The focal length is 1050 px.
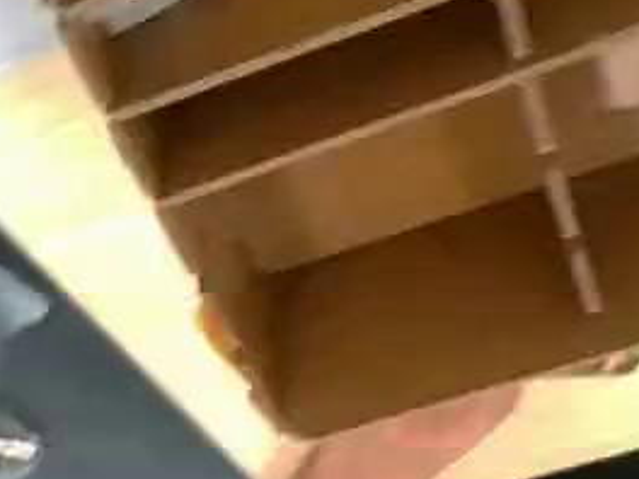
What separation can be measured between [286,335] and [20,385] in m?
1.664

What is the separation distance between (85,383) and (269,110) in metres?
1.711

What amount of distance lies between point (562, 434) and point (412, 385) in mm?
382

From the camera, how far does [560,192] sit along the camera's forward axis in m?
0.275

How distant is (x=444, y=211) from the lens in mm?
332

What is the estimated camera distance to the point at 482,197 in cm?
32.9

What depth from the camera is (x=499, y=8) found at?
0.273m

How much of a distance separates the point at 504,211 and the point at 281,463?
32.9cm

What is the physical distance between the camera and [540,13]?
264 mm

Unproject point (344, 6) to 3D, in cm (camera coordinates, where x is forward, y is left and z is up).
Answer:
(25.4, -0.6, 5.4)

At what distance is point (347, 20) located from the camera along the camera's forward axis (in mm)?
251

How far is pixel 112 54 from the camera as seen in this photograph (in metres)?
0.274

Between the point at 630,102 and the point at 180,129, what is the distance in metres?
0.126

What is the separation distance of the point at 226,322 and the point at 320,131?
0.206 feet

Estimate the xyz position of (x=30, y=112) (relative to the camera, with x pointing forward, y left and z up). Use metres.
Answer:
(0.381, 0.101, 0.043)

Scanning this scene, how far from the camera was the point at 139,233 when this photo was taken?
0.438 m

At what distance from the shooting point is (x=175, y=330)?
1.625 feet

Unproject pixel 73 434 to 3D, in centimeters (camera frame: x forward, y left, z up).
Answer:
(205.0, 48.2, -38.5)
